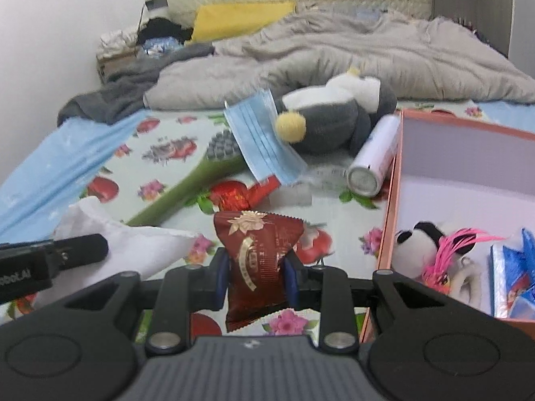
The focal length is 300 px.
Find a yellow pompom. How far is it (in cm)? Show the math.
Pixel: (289, 123)
Endpoints: (290, 111), (290, 142)
Span in pixels = 142 - 111 = 31 px
Real span: about 5.0 cm
Depth = focal length * real span / span in pixels = 300 * 5.0 / 31 = 48.4 cm
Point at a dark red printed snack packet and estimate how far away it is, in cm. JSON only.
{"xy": [256, 239], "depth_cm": 14.7}
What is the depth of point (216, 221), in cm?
15.7
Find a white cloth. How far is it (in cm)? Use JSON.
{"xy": [146, 250], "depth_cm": 18.5}
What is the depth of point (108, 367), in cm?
4.9
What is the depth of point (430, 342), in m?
0.053
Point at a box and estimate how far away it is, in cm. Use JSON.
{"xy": [497, 179], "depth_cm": 38.1}
